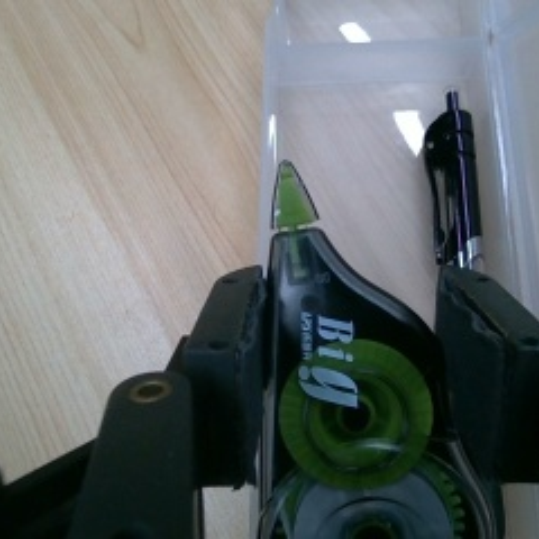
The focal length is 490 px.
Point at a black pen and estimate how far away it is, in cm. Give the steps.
Position in the image: (448, 142)
Endpoints: (432, 184), (476, 179)
Size in pixels = sqrt((476 - 432)^2 + (184 - 179)^2) = 44 px
True size ≈ 1.4 cm
Depth = focal length * true size / size in pixels = 490 * 1.4 / 44 = 15.6 cm
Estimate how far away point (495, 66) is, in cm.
17.3
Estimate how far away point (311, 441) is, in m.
0.077
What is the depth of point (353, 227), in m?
0.160
